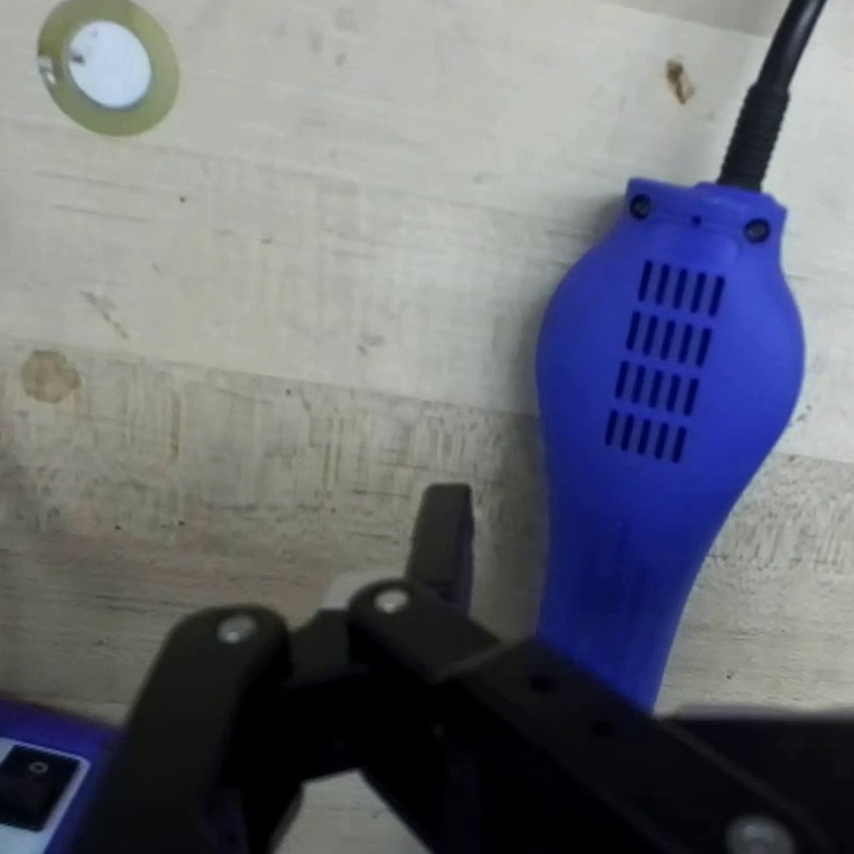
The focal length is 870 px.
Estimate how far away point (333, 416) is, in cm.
20.5
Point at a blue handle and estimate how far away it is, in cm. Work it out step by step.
Location: (668, 359)
Endpoints: (536, 370), (752, 474)
Span in the image = sqrt((752 - 536)**2 + (474 - 370)**2) = 240 px
Physical span ~ 4.9 cm
Distance from the camera = focal length * physical span / span in the image = 870 * 4.9 / 240 = 17.8 cm
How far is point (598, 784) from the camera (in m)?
0.077
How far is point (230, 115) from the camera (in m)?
0.182
